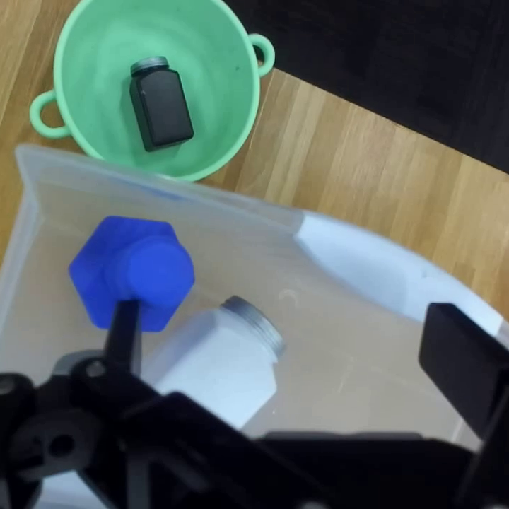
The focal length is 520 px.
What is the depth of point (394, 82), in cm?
140.1
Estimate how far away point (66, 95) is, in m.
0.38
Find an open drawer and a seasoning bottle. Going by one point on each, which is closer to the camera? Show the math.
Open drawer: pixel (343, 375), depth ≈ 24.6 cm
Seasoning bottle: pixel (223, 360), depth ≈ 18.6 cm
Comparison: 18.6 < 24.6
Closer: seasoning bottle
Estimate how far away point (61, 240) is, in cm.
21.0
